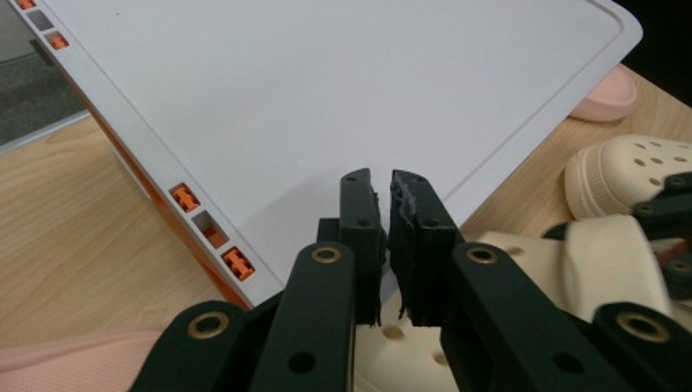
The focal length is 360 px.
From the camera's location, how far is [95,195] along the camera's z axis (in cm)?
28.0

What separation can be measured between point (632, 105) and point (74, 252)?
1.818 feet

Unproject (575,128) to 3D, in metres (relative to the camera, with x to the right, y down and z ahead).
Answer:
(0.258, -0.077, 0.396)

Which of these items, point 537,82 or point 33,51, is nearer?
point 537,82

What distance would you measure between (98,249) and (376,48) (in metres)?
0.25

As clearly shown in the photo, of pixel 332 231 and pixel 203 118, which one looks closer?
pixel 332 231

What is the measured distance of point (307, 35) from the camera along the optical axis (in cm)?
15.2

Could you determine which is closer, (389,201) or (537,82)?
(389,201)

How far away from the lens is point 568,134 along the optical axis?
38.9cm

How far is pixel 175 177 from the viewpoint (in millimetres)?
108

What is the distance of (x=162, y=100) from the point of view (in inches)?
4.92

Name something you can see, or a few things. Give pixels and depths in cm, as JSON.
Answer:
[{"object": "lid", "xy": [327, 80], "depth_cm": 14.1}]

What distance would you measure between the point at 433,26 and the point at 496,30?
3.3 centimetres

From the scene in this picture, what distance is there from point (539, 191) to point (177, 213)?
33.8 centimetres

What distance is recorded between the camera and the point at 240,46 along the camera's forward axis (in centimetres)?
14.3

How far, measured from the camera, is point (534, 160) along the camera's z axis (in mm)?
363

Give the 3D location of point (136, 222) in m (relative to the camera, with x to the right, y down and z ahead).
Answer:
(-0.163, 0.021, 0.274)

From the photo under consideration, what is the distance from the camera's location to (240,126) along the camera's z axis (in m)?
0.12
